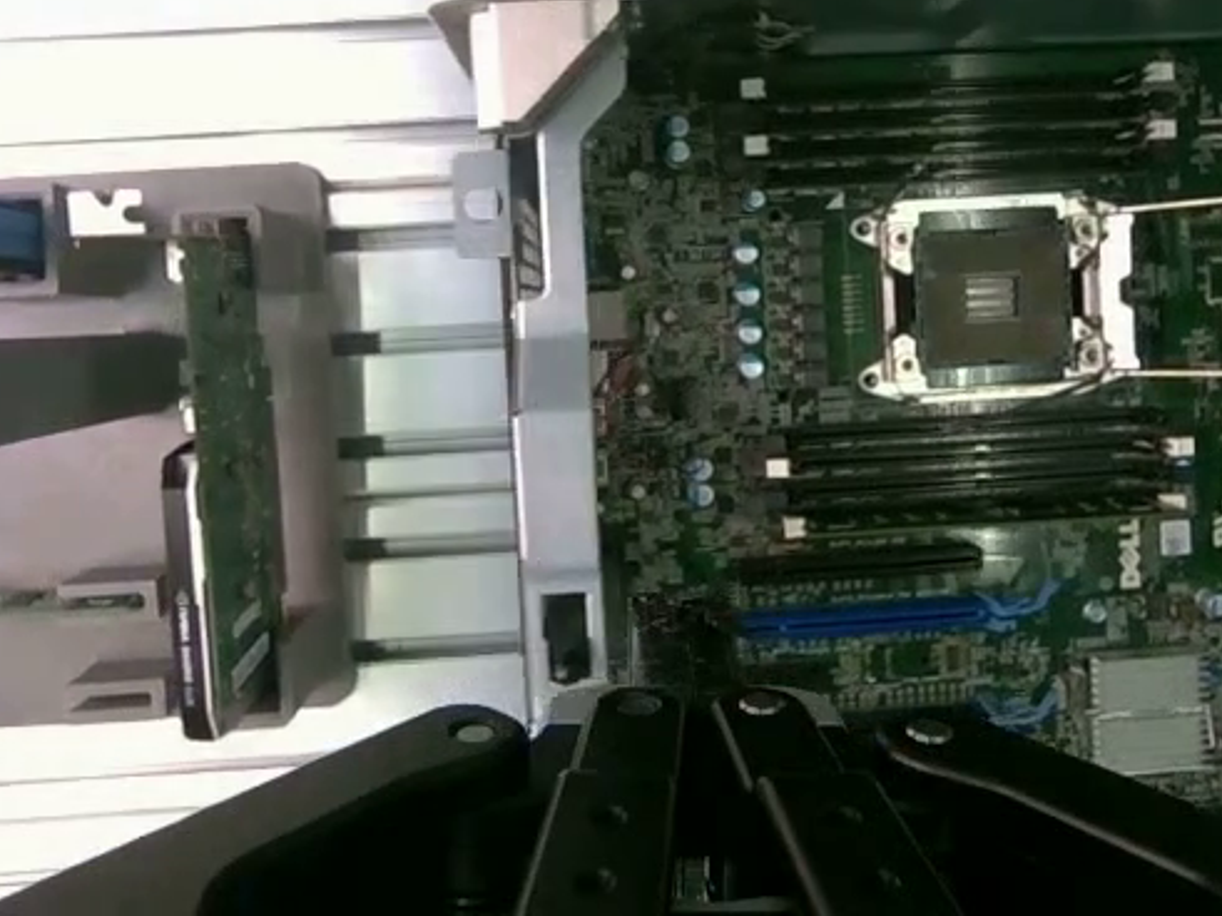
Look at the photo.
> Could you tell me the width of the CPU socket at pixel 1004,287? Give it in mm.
Something like 87 millimeters.
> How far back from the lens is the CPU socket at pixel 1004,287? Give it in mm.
The depth is 362 millimeters.
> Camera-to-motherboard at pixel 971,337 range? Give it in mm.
It's roughly 362 millimeters from the lens.
